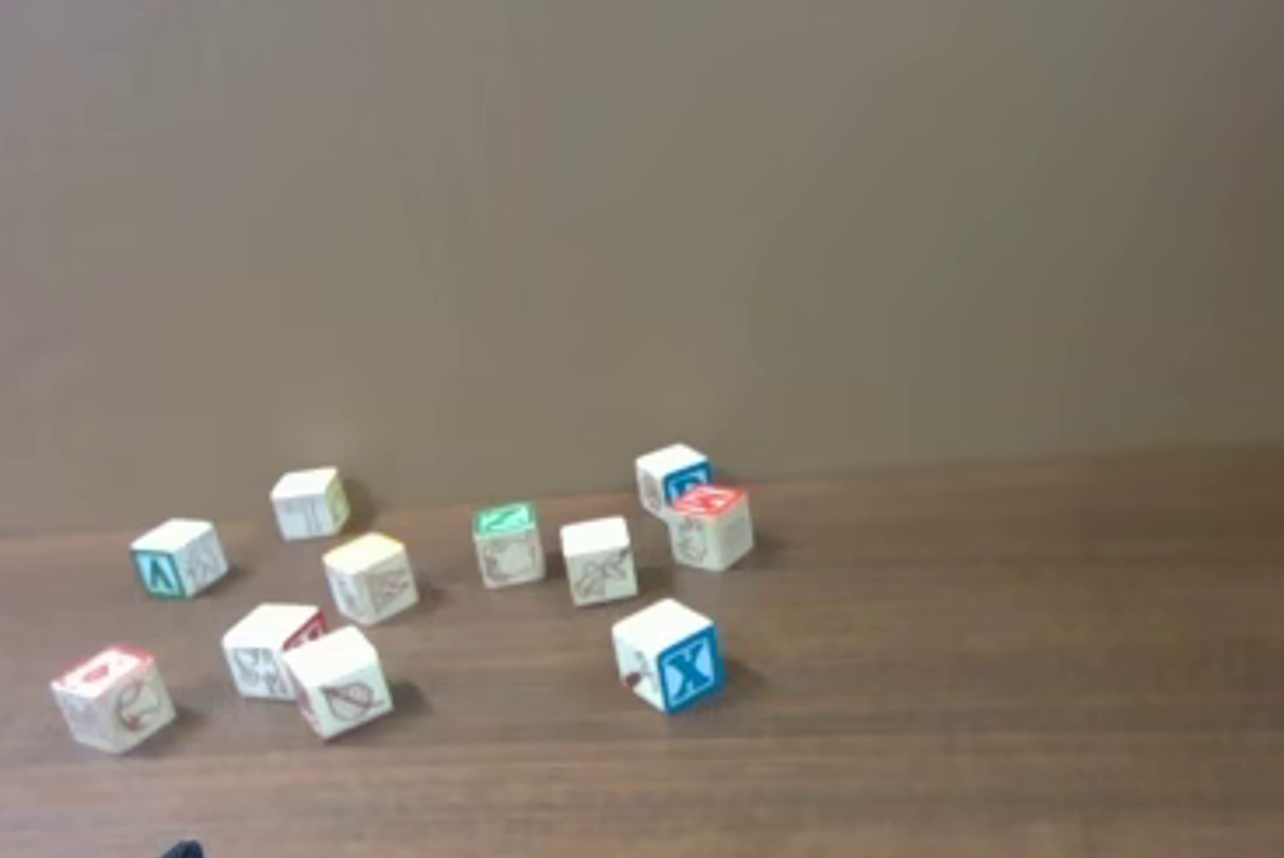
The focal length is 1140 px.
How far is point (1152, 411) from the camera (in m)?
0.619
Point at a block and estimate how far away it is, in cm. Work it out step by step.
Location: (669, 639)
Edge pixels: (648, 611), (693, 702)
Size in the image = √((693 − 648)² + (702 − 611)²) = 102 px
Physical size ≈ 4.1 cm
Depth = focal length × physical size / size in the image = 1140 × 4.1 / 102 = 45.8 cm
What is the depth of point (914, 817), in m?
0.382
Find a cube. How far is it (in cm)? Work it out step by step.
Location: (271, 628)
Edge pixels: (272, 604), (272, 698)
Size in the image = 698 − 604 = 94 px
Physical size ≈ 4.1 cm
Depth = focal length × physical size / size in the image = 1140 × 4.1 / 94 = 49.7 cm
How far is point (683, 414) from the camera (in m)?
0.635
